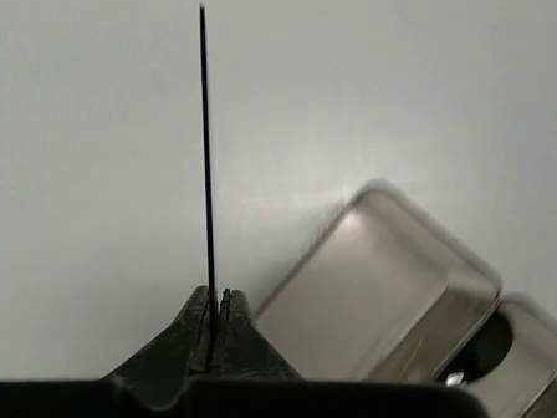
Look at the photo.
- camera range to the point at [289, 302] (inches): 11.3
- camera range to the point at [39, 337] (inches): 11.1
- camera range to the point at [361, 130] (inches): 11.8
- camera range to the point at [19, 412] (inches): 1.2
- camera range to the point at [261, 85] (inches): 11.8
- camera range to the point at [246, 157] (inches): 11.6
